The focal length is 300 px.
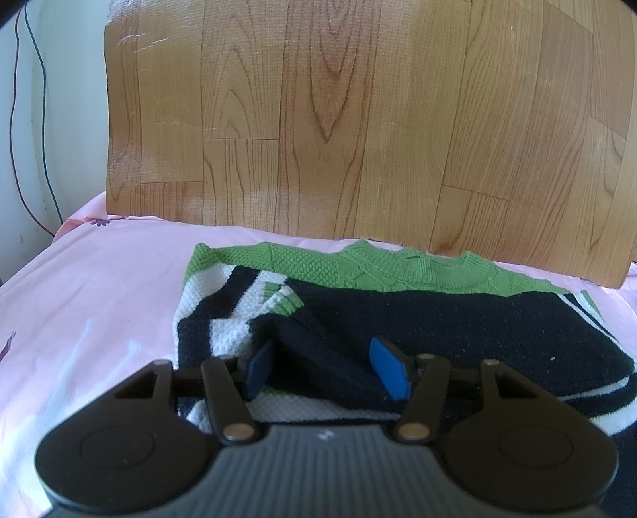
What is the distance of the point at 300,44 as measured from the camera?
225 mm

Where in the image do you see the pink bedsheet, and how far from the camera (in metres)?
[100,299], 0.184 metres

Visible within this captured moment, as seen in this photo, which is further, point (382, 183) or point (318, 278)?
point (382, 183)

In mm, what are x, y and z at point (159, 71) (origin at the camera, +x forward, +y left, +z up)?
(236, 186, 224)

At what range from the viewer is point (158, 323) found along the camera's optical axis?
180mm

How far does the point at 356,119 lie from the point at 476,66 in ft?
0.46

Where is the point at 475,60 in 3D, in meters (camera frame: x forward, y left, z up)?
(0.210, -0.146, 0.209)

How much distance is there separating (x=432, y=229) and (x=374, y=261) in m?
0.10

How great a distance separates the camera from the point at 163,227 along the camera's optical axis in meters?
0.30

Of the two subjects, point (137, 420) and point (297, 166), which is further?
point (297, 166)

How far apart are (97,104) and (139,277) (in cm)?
26.4

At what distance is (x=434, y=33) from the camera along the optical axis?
0.664 ft

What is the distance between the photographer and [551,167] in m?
0.25

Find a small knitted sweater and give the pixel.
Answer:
(438, 319)

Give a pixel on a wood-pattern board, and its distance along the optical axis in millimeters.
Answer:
(339, 120), 268 millimeters

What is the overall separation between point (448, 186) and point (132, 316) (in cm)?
31.6

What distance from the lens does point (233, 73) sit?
0.24 meters

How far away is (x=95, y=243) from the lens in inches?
9.89

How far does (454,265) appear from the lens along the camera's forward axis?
282mm

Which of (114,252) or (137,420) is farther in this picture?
(114,252)
